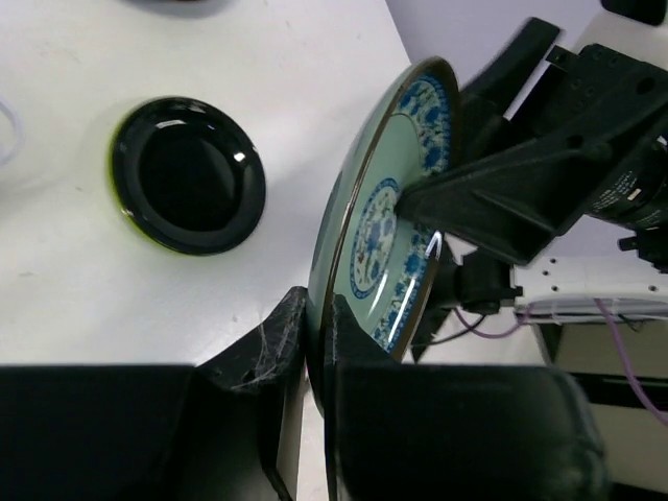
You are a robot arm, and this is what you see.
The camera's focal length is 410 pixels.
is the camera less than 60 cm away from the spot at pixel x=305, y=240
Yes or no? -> yes
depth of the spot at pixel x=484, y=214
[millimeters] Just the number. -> 200
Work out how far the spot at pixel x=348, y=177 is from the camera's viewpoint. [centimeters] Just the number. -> 11.5
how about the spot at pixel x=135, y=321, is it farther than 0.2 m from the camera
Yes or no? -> yes
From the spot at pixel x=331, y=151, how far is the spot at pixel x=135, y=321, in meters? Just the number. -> 0.327
